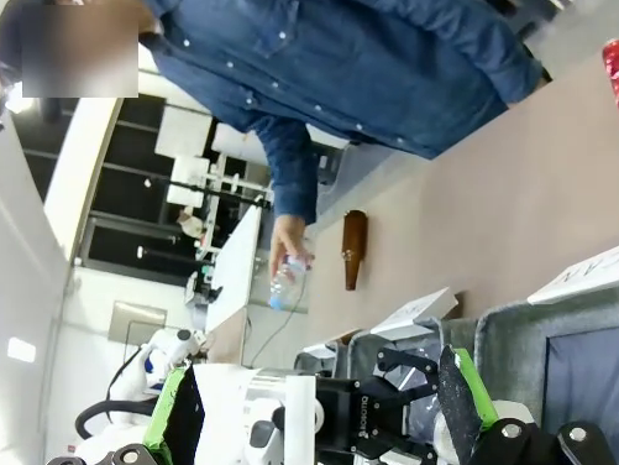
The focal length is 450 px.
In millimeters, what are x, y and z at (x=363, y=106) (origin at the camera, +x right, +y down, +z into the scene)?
(94, -216, 753)

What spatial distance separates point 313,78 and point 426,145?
10.55 inches

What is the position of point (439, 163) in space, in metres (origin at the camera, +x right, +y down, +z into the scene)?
(0.253, -0.136, 0.851)

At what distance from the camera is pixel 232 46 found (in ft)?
2.224

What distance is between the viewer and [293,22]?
63.0cm

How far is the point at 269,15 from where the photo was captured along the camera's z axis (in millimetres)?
620

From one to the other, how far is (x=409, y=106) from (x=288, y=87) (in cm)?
20.9

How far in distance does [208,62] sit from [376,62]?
0.283 m

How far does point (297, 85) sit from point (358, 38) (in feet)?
0.444

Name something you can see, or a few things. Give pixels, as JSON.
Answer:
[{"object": "plastic bottle", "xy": [286, 273]}]

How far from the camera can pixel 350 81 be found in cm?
71.0

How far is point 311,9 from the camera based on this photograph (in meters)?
0.621

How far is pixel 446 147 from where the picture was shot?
83.7 cm

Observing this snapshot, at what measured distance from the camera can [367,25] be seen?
641mm

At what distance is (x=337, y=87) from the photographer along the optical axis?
2.369 feet
